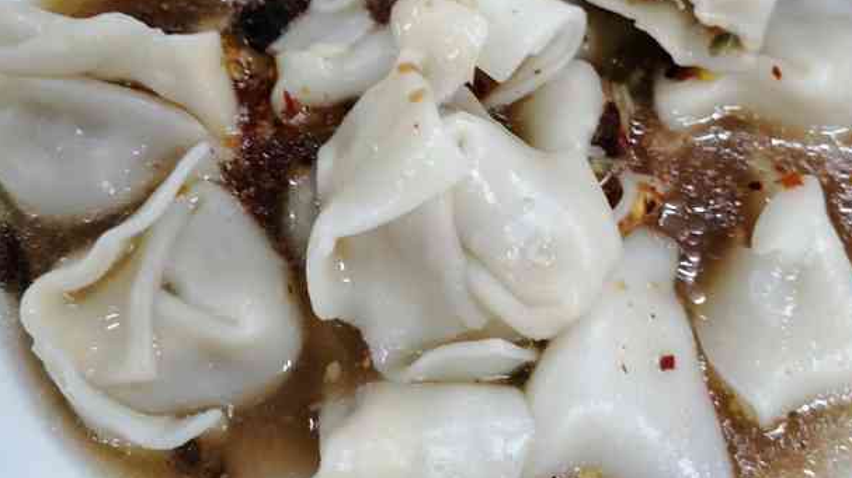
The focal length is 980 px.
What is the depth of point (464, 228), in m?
0.166
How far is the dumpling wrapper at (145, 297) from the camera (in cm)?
18.7
